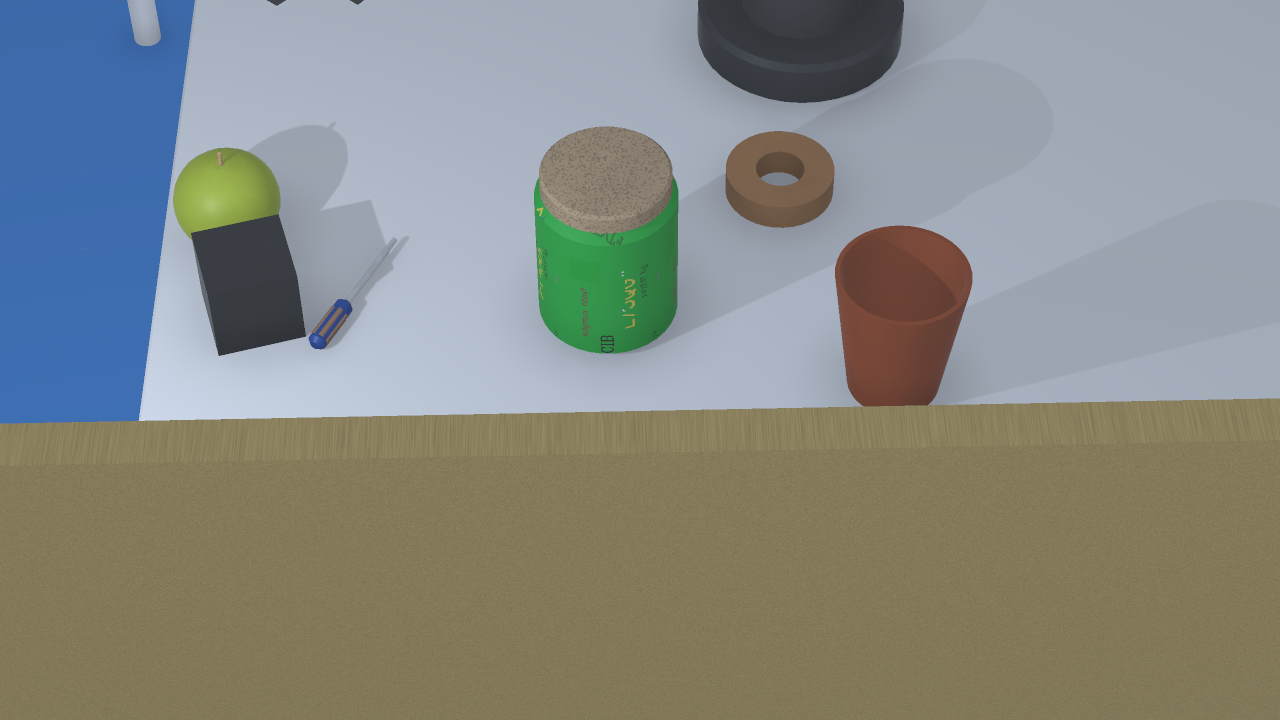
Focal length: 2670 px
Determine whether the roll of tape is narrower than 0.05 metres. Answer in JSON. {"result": false}
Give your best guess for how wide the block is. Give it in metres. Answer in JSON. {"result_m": 0.06}
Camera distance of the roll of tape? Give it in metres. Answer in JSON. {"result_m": 1.73}
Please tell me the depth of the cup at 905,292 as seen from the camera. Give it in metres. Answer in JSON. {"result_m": 1.64}
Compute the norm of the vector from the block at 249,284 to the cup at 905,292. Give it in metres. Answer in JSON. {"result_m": 0.40}
